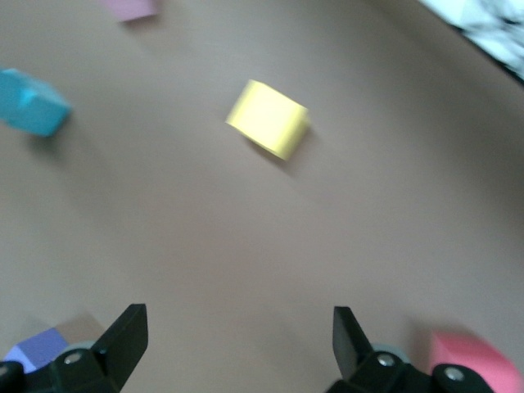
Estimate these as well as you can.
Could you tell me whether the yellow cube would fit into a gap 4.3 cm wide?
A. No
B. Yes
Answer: A.
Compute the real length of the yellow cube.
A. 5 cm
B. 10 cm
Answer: B.
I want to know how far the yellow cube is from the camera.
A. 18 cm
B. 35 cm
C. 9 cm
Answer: B.
